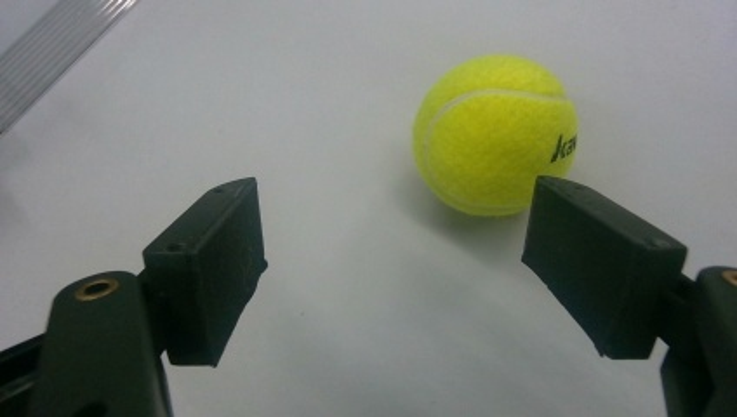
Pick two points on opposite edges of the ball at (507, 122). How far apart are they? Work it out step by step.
Physical size ≈ 6.2 cm
Edges: (430, 189), (556, 80)
Apparent size = √((556 - 430)² + (189 - 80)²) = 167 px
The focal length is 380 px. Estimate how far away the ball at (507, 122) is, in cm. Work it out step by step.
Depth = focal length · physical size / apparent size = 380 · 6.2 / 167 = 14.1 cm
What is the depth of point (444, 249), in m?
0.182
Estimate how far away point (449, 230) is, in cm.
18.5
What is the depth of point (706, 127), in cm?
17.3
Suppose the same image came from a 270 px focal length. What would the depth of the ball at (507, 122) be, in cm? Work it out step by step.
Depth = focal length · physical size / apparent size = 270 · 6.2 / 167 = 10.0 cm
